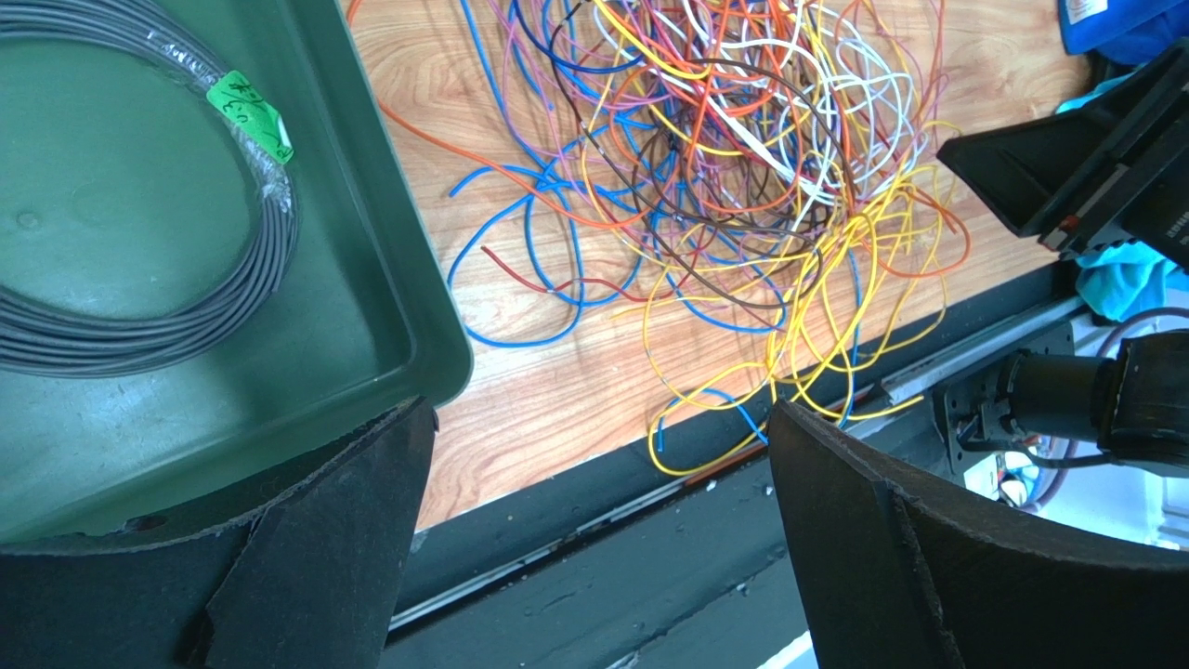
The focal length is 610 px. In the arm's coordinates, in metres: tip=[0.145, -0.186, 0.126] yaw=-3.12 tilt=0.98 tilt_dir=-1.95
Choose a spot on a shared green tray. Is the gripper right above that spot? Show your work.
Shared green tray: at (130, 207)
Going straight down, the gripper lands at: (455, 383)
Offset right in the image ≈ -0.110 m
Offset up in the image ≈ 0.060 m
Image right, in the arm's axes = (cos(yaw), sin(yaw)) = (cos(-3.12), sin(-3.12)) = (-1.000, -0.022)
Image up, in the arm's axes = (-sin(yaw), cos(yaw)) = (0.022, -1.000)
Move = offset right × image right + offset up × image up = -0.110 × (-1.000, -0.022) + 0.060 × (0.022, -1.000) = (0.111, -0.058) m
Target = tip + move = (0.145, -0.186) + (0.111, -0.058) = (0.256, -0.244) m
Distance to move = √(0.111² + (-0.058)²) = 0.125 m
Lined up (within 0.02 m)? 0.125 ≥ 0.02, so no
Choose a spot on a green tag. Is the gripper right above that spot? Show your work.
Green tag: at (233, 96)
Going straight down, the gripper lands at: (455, 383)
Offset right in the image ≈ -0.081 m
Offset up in the image ≈ 0.098 m
Image right, in the arm's axes = (cos(yaw), sin(yaw)) = (cos(-3.12), sin(-3.12)) = (-1.000, -0.022)
Image up, in the arm's axes = (-sin(yaw), cos(yaw)) = (0.022, -1.000)
Move = offset right × image right + offset up × image up = -0.081 × (-1.000, -0.022) + 0.098 × (0.022, -1.000) = (0.083, -0.096) m
Target = tip + move = (0.145, -0.186) + (0.083, -0.096) = (0.228, -0.282) m
Distance to move = √(0.083² + (-0.096)²) = 0.127 m
Lined up (within 0.02 m)? 0.127 ≥ 0.02, so no
